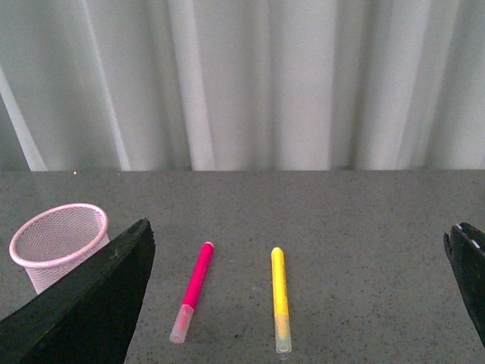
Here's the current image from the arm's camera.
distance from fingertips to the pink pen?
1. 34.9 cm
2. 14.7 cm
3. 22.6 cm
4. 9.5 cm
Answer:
1.
